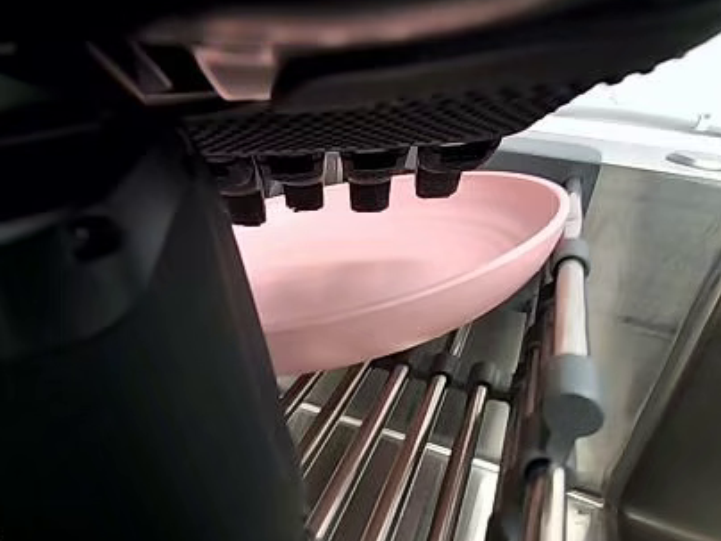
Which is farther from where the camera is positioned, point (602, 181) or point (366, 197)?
point (602, 181)

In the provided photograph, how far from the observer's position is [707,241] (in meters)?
0.29

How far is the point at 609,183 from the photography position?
295 mm

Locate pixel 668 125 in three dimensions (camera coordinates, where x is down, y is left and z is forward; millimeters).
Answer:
(-102, -217, 404)

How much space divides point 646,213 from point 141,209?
0.30m

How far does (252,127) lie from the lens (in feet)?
0.23

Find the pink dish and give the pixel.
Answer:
(432, 270)

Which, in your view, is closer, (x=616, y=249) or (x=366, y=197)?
(x=366, y=197)

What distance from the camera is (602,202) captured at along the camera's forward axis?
29.7cm

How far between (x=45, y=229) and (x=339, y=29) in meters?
0.03

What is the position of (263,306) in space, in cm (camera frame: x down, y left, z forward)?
(1.4, 3.7, 20.3)

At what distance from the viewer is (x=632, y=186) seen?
29.2 cm

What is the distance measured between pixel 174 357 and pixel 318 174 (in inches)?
4.56

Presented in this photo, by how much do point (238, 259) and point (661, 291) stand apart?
0.978 ft

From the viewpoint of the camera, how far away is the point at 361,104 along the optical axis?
0.211 ft

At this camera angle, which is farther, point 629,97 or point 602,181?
point 629,97

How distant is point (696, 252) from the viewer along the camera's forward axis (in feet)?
0.96

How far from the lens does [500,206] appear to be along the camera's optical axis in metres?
0.25
